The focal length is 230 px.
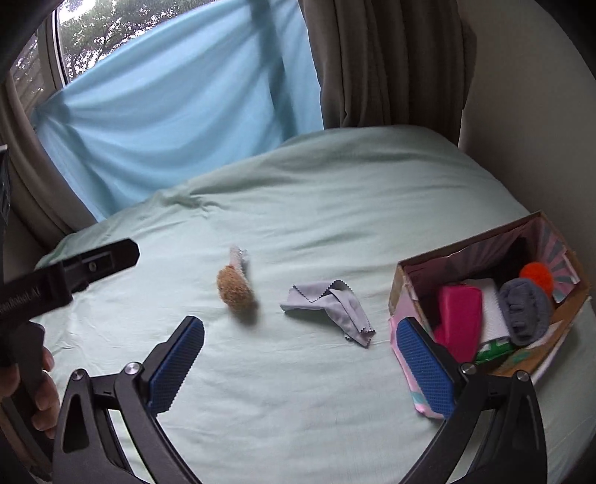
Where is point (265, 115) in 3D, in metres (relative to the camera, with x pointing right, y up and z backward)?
(-0.125, 0.531, -0.749)

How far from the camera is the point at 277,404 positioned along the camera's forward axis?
23.7cm

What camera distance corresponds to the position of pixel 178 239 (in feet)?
1.537

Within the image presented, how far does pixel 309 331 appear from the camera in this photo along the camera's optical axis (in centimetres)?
29.6

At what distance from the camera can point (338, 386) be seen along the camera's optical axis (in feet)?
0.792

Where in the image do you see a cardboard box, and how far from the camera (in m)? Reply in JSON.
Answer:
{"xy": [484, 253], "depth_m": 0.237}

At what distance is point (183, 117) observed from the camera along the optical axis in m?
0.669

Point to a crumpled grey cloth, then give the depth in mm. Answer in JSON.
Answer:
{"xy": [330, 306], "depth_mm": 285}

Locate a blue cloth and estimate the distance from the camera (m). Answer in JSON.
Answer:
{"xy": [179, 97], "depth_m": 0.606}

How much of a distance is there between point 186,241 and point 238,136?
543 mm

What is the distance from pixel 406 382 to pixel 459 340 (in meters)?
0.084

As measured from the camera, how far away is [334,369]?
257 millimetres

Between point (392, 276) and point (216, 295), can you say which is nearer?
point (392, 276)

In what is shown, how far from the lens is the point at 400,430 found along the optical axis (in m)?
0.187

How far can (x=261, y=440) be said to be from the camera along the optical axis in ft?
0.676

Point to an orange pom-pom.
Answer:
(536, 276)

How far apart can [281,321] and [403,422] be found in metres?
0.215

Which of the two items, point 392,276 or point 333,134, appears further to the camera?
point 333,134

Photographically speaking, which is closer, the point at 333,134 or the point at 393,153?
the point at 393,153

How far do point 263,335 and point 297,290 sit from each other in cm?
8.3

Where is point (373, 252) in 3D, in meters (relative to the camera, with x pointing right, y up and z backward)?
(0.119, 0.003, -0.352)
